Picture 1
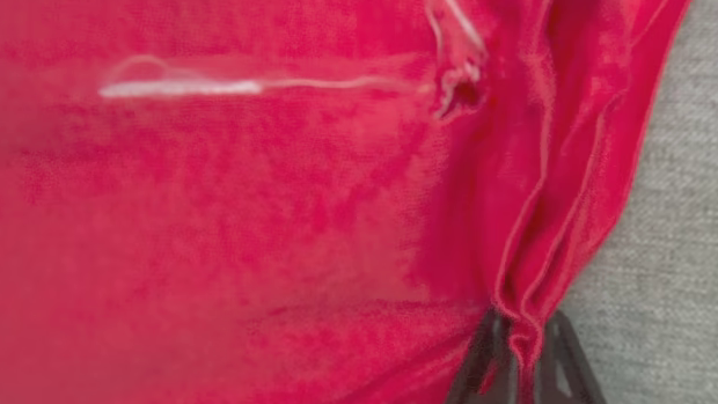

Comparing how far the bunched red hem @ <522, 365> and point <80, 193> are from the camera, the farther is point <80, 193>.
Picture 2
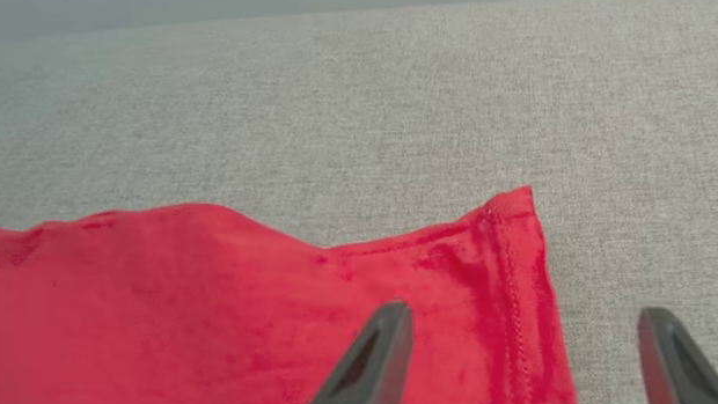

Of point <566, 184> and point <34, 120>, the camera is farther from point <34, 120>.
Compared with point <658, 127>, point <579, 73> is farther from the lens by 1.6 inches.
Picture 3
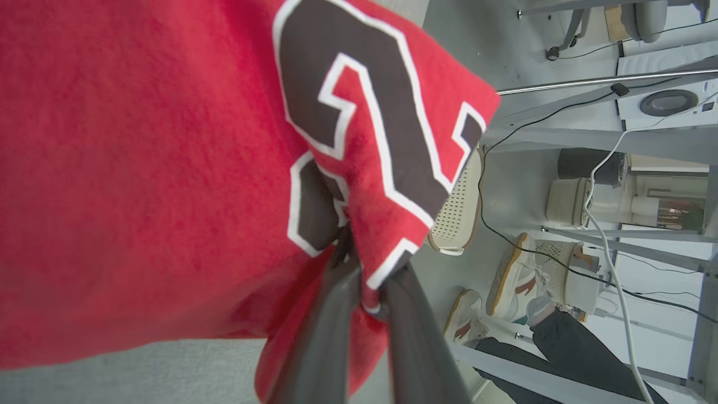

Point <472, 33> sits 40.8 inches from the camera.
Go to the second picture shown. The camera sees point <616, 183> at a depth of 7.9 inches.
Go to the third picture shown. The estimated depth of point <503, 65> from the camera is 47.4 inches.
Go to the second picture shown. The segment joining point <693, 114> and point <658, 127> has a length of 0.8 inches.
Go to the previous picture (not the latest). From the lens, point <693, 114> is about 8.8 inches away.
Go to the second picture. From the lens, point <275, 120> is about 11.0 inches away.
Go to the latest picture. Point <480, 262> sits 47.6 inches from the camera.
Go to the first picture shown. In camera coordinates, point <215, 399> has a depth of 4.3 inches.
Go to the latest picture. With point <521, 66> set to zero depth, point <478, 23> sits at -10.3 inches.
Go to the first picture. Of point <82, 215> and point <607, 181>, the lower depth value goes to point <607, 181>.
